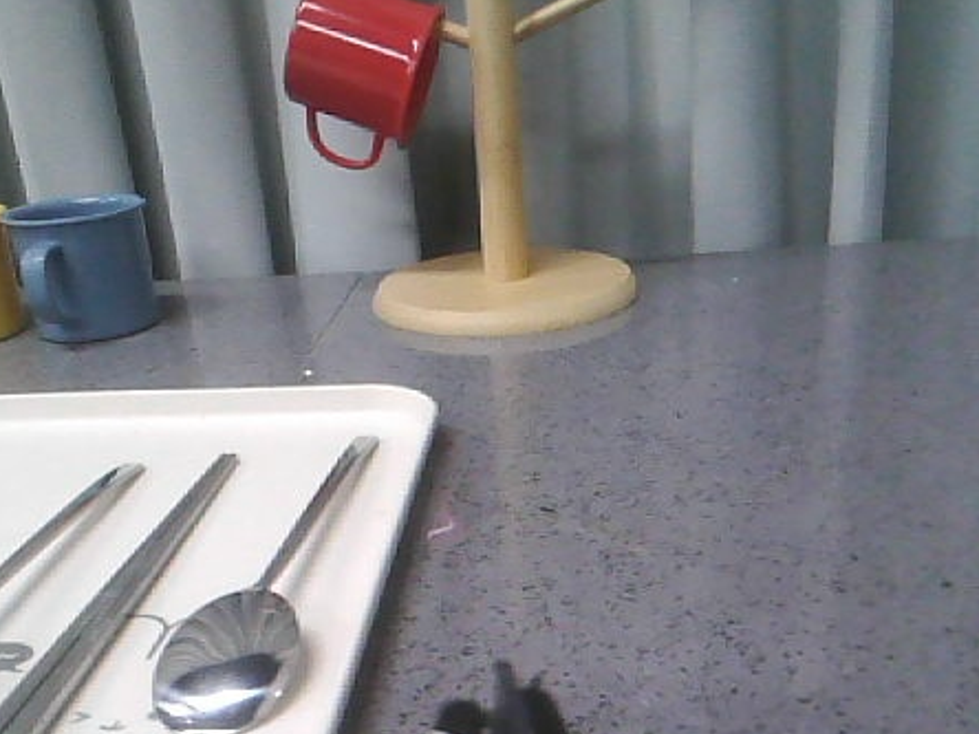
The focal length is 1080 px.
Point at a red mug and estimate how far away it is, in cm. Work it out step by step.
Location: (360, 60)
Endpoints: (284, 55), (426, 97)
Apparent size = √((426 − 284)² + (97 − 55)²) = 148 px
True size ≈ 7.4 cm
Distance from the camera = focal length × true size ÷ apparent size = 1080 × 7.4 ÷ 148 = 54.0 cm
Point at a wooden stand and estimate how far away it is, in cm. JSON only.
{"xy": [503, 276], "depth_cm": 60.9}
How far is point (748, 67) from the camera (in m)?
0.634
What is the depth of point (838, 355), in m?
0.492
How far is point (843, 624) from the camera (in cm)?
29.3
